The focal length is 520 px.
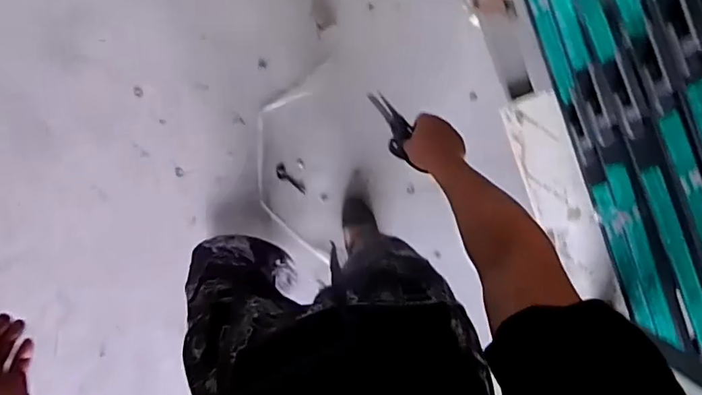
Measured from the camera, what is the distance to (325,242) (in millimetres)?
1491

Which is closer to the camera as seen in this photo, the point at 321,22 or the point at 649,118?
the point at 649,118

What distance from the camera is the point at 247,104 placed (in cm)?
155.6

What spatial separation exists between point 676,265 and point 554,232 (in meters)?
0.275

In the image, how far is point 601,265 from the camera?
1301mm

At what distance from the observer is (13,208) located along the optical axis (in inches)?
58.68

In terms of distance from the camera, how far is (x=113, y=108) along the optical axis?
57.86 inches

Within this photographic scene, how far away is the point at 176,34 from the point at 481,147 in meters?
0.956

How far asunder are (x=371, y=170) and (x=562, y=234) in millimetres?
551

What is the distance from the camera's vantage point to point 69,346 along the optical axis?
1489mm

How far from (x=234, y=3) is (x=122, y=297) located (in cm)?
91.8

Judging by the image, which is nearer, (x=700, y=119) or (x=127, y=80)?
(x=700, y=119)

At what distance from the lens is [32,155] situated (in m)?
1.473

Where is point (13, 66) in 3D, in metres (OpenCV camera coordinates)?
(-0.952, -0.370, 1.457)

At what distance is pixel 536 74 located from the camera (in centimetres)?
126.1

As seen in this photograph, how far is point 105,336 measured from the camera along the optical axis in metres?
1.521

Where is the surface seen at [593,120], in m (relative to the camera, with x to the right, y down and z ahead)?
(0.539, -0.172, 1.147)

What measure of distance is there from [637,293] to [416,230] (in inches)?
22.66

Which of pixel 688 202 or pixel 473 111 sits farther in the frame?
pixel 473 111

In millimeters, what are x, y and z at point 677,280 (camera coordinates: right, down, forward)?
(740, 189, 1169)

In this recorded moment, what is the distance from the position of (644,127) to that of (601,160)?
0.416 ft
